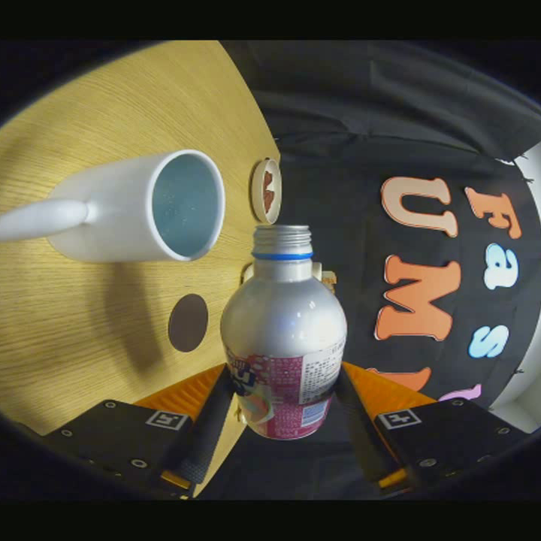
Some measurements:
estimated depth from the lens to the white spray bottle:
Not in view
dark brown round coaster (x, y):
x=188, y=322
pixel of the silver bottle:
x=282, y=322
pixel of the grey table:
Not visible
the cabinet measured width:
No cabinet in this image
